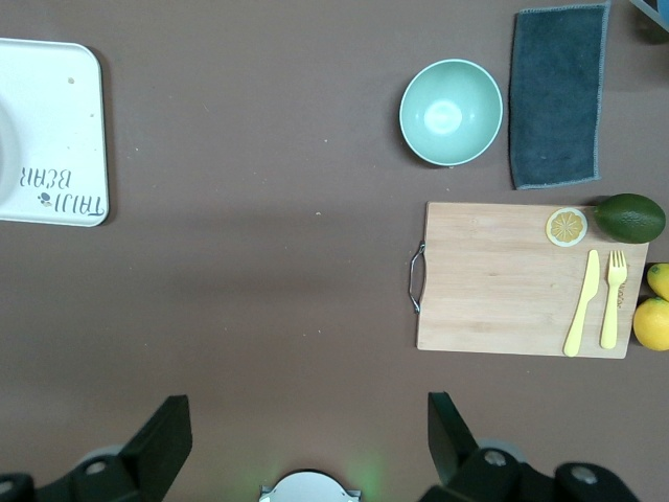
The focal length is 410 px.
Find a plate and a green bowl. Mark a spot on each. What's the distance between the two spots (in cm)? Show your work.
Plate: pixel (52, 119), depth ≈ 60.5 cm
Green bowl: pixel (452, 107), depth ≈ 56.6 cm
Gap in the image plane ≈ 59.1 cm
Depth gap = 60.5 - 56.6 = 3.9 cm
Distance = √(gap in the image plane² + depth gap²) = √(59.1² + 3.9²) = 59.2 cm
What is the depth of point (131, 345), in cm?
68.6
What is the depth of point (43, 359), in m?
0.70
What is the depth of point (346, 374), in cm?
67.8
